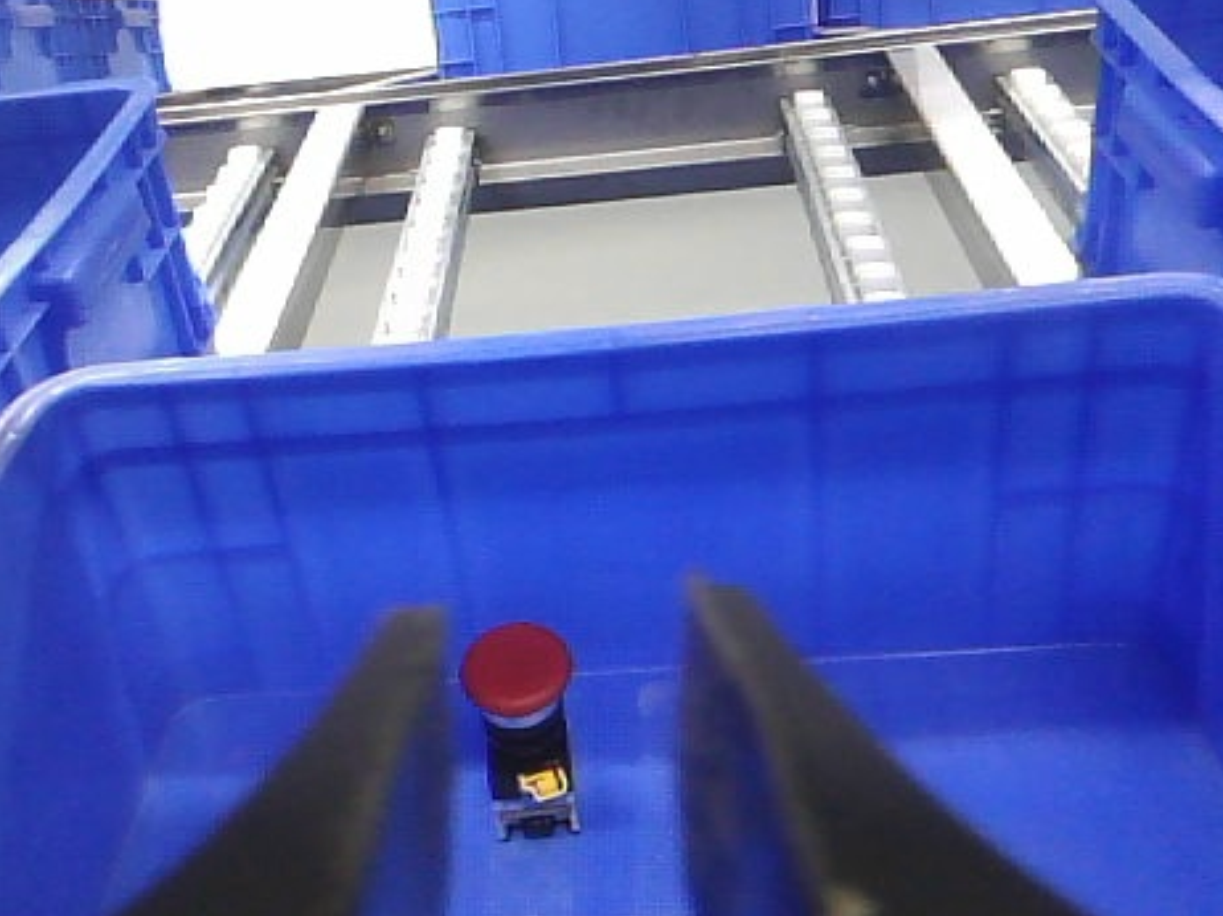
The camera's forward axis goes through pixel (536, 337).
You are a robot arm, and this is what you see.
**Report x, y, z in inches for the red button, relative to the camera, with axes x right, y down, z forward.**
(-0.2, 4.4, 17.6)

